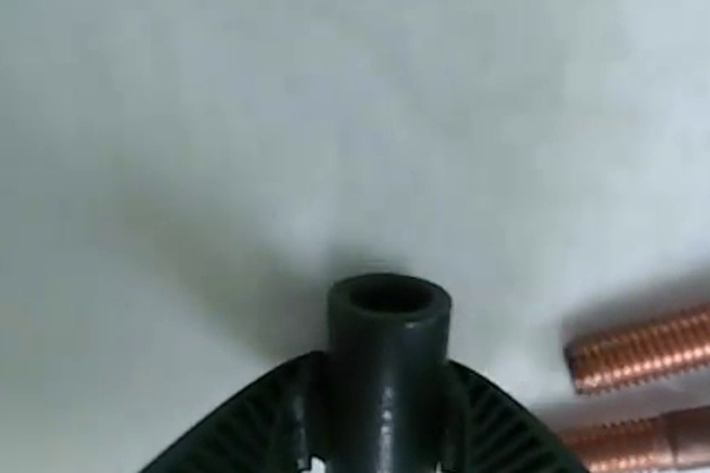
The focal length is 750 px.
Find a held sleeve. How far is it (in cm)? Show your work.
Pixel: (385, 419)
Edges: (330, 396), (446, 402)
Apparent size = √((446 − 330)² + (402 − 396)²) = 116 px
Actual size ≈ 2.0 cm
Depth = focal length × actual size / apparent size = 750 × 2.0 / 116 = 12.9 cm
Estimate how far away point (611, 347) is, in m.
0.133
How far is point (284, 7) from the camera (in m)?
0.114
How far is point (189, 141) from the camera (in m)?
0.124
